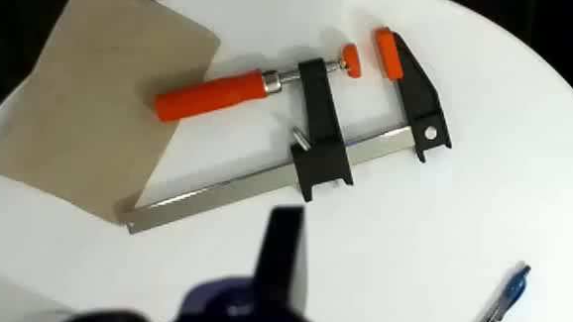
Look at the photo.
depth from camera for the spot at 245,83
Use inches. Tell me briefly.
Maybe 20.8 inches.
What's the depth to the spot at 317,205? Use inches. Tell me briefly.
Maybe 23.0 inches.
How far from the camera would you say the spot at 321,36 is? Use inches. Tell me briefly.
21.3 inches, roughly.
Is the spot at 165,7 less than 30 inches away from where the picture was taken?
Yes.
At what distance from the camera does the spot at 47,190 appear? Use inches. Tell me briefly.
Depth: 22.3 inches.
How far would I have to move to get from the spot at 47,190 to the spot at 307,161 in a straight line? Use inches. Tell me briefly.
Just about 7.7 inches.
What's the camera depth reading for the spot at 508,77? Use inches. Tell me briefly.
That's 22.1 inches.
